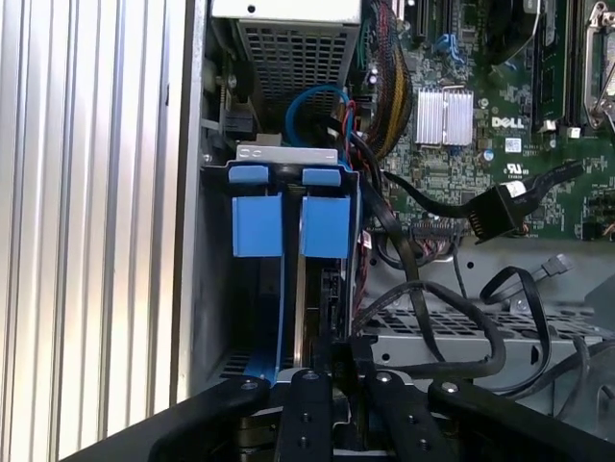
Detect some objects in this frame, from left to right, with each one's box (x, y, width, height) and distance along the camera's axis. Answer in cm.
- silver heat sink: [212, 0, 148, 113]; 17.8 cm
- blue cable: [284, 85, 66, 62]; 22.8 cm
- black cable: [359, 176, 86, 185]; 19.8 cm
- black cable: [374, 234, 63, 36]; 30.4 cm
- green motherboard: [382, 0, 233, 239]; 30.2 cm
- black cable: [383, 161, 201, 57]; 12.7 cm
- silver heat sink: [415, 89, 59, 57]; 29.4 cm
- black cable connector: [466, 186, 58, 57]; 11.6 cm
- black cable: [480, 267, 72, 130]; 23.6 cm
- black cable: [509, 340, 106, 59]; 20.3 cm
- black cable: [555, 336, 36, 85]; 18.1 cm

